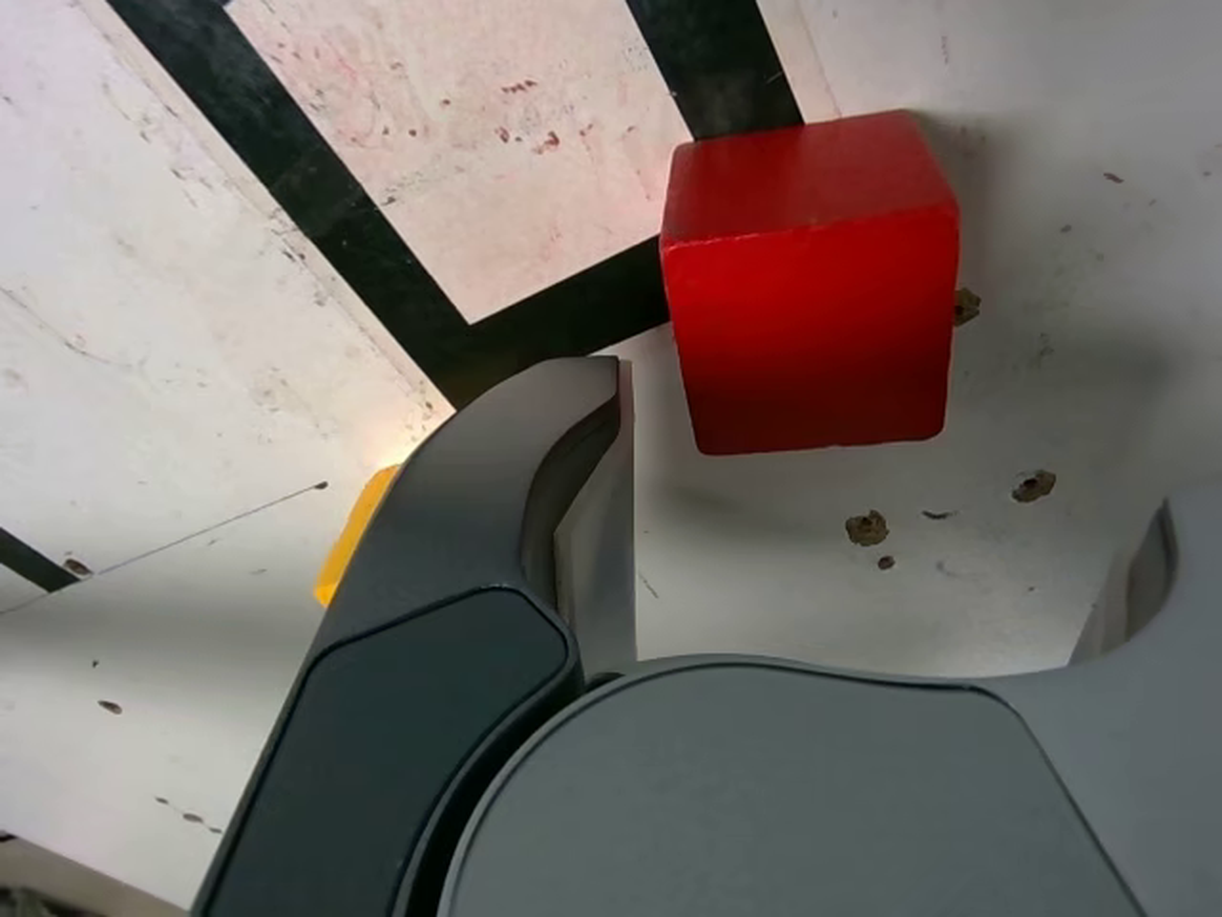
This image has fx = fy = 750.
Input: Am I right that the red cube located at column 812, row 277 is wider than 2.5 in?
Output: no
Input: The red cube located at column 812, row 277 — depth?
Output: Maybe 10.3 cm.
